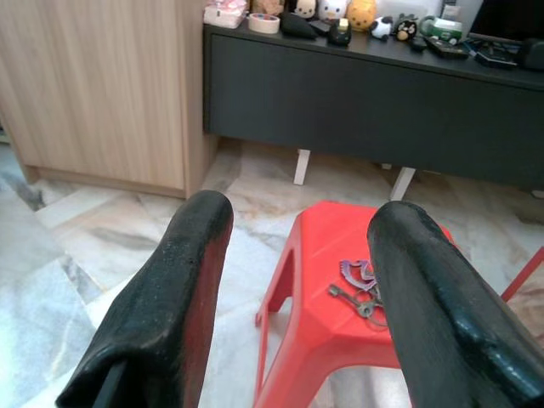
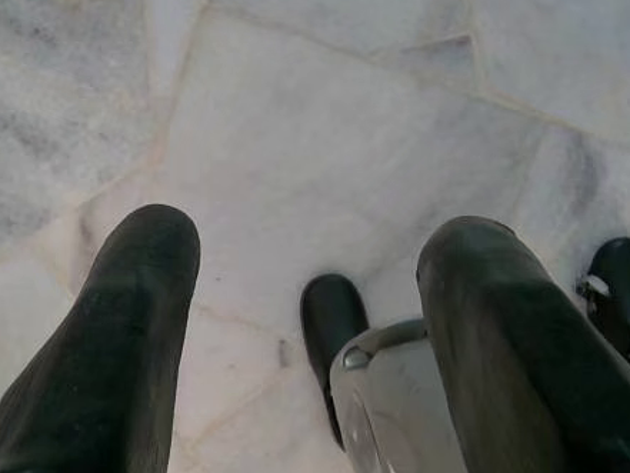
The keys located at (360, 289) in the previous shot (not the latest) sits 47.5 cm from the camera.
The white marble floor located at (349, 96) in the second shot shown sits 63.0 cm from the camera.
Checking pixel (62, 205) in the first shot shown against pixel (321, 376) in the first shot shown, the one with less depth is pixel (321, 376) in the first shot shown.
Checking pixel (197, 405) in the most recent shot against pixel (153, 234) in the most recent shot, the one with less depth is pixel (153, 234) in the most recent shot.
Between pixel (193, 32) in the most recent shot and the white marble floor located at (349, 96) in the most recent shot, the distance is 18.3 cm.
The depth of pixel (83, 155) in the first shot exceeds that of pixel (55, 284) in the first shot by 17.5 cm.
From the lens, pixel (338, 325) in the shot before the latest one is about 43.3 cm away.
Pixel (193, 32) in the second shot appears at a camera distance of 61.3 cm.
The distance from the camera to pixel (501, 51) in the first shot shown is 116.2 cm.
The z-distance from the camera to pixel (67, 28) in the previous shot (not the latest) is 86.0 cm.
